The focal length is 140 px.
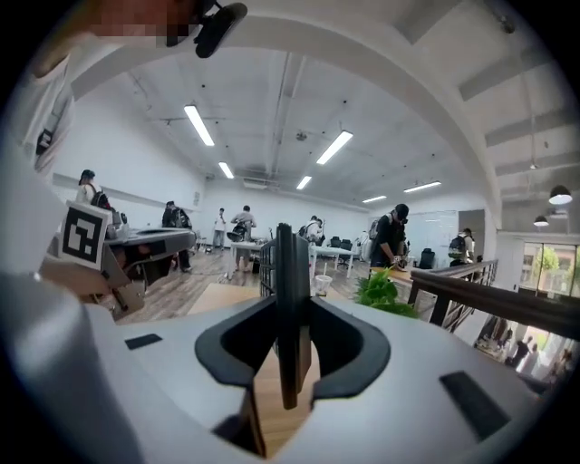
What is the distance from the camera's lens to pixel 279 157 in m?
4.112

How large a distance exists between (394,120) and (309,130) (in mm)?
1988

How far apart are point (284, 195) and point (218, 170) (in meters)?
3.068

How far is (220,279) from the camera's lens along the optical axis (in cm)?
262.3

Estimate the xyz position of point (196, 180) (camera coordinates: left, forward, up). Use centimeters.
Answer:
(390.2, 471.3, 201.7)

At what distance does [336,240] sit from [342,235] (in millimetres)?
415

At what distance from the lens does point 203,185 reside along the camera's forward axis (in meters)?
5.315

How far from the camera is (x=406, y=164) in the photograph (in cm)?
343.6

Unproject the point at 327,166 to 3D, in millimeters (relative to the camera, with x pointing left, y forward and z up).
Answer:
(-1280, 4656, 2346)

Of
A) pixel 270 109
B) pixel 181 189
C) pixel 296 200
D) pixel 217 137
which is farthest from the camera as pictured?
pixel 296 200

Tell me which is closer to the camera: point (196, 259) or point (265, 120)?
point (265, 120)

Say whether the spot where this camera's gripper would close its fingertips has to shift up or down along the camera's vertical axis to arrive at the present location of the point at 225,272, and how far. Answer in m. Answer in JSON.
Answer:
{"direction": "down", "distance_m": 0.963}

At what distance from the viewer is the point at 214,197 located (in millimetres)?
5574

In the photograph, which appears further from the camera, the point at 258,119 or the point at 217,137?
the point at 217,137

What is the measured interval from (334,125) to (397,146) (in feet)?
6.068

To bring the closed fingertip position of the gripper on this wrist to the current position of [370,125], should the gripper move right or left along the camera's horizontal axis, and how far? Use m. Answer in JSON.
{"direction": "right", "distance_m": 1.772}

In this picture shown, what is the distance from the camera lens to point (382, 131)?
98.12 inches

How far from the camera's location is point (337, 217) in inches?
250.12

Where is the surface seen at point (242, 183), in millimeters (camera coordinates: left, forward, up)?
(2222, 5707, 2087)

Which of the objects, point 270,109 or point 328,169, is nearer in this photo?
point 270,109

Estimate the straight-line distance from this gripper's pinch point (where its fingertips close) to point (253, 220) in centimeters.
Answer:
340.3

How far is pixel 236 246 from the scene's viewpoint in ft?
8.797

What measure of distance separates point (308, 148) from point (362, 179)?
2870 mm

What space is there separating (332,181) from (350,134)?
163.63 inches

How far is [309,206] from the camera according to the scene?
6.185 metres

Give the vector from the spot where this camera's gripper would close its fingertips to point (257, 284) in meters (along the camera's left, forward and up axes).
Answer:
(0.717, 2.601, -1.068)

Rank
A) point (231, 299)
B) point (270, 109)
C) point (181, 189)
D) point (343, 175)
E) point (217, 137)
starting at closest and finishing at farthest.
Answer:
point (231, 299)
point (270, 109)
point (217, 137)
point (181, 189)
point (343, 175)
